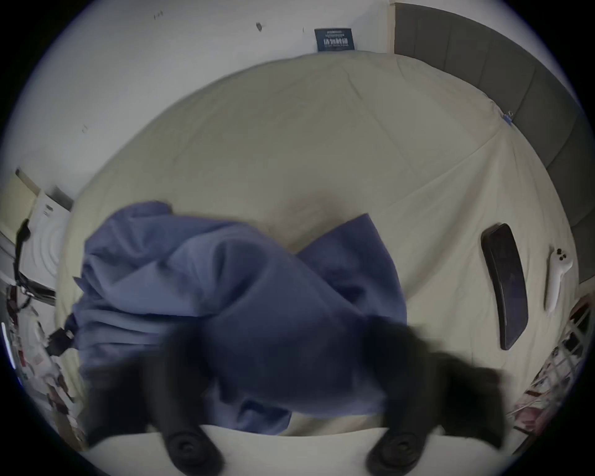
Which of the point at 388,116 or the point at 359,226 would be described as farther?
the point at 388,116

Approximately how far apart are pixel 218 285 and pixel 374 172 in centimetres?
17.6

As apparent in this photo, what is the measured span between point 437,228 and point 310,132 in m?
0.186

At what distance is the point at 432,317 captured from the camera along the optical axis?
4.38 inches

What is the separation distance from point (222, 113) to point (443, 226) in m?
0.400

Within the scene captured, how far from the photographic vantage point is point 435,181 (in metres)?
0.151

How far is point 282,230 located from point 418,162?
0.570ft

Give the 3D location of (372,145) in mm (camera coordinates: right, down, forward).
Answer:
(89, -110, 179)

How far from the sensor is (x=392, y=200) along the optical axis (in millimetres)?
152

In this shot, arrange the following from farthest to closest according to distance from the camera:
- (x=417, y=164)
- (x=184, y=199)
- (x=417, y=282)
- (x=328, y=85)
(x=328, y=85) > (x=184, y=199) > (x=417, y=164) > (x=417, y=282)

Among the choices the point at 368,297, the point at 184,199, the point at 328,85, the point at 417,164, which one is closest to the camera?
the point at 368,297

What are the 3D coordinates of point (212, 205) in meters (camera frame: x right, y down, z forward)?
(-0.096, -0.037, 0.181)

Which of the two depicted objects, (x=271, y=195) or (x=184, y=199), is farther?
(x=184, y=199)

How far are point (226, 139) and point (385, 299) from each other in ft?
0.925

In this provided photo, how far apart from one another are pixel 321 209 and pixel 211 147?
202mm

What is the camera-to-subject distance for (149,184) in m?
0.231

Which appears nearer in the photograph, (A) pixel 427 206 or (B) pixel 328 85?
(A) pixel 427 206

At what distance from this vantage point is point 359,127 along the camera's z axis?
0.194 meters

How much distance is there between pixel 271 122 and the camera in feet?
0.735

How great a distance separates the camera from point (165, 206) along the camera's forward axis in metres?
0.192

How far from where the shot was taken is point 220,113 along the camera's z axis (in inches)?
10.88

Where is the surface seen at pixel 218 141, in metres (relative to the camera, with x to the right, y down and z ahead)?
(-0.125, -0.152, 0.231)

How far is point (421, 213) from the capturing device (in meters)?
0.142
